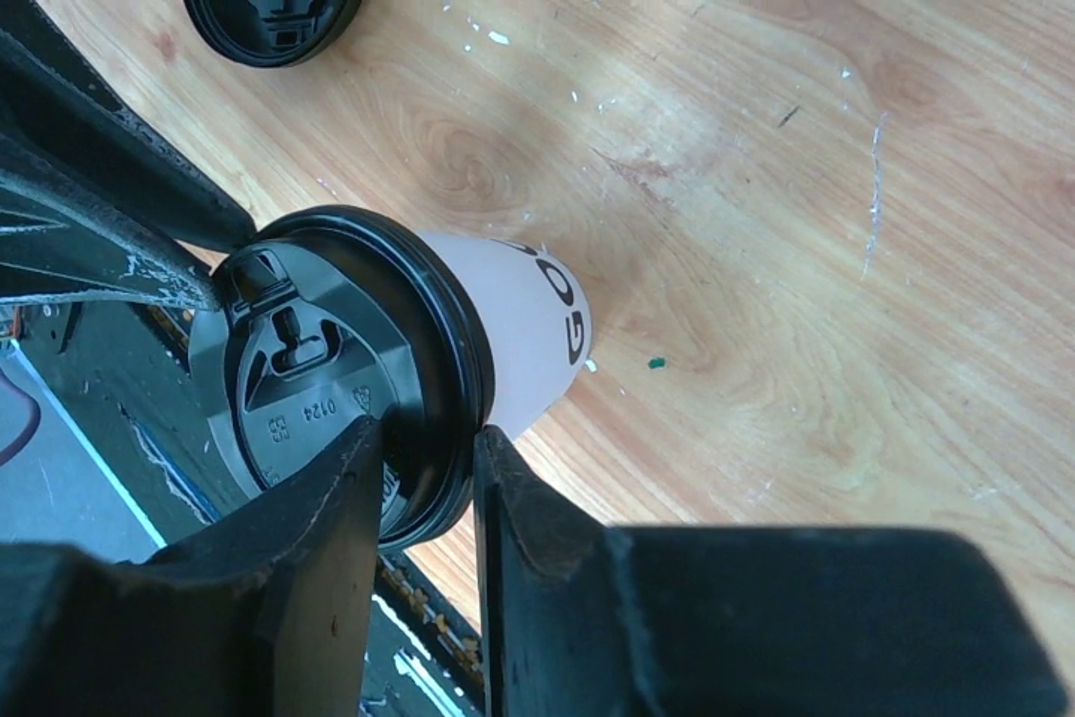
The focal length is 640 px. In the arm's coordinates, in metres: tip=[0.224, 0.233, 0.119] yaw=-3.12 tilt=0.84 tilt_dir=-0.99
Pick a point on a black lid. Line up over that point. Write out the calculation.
Black lid: pixel (268, 33)
Going straight down, the gripper lands at: (427, 432)
Error right in the picture ~ -0.144 m
Error up in the picture ~ 0.131 m
Picture right, in the arm's axes = (cos(yaw), sin(yaw)) = (cos(-3.12), sin(-3.12)) = (-1.000, -0.022)
Picture up, in the arm's axes = (-sin(yaw), cos(yaw)) = (0.022, -1.000)
Move = error right * picture right + error up * picture up = -0.144 * (-1.000, -0.022) + 0.131 * (0.022, -1.000) = (0.147, -0.128) m
Goal = tip + move = (0.224, 0.233) + (0.147, -0.128) = (0.371, 0.105) m
Distance to move = sqrt(0.147**2 + (-0.128)**2) = 0.195 m
Lined up before moving (within 0.02 m)? 0.195 >= 0.02, so no
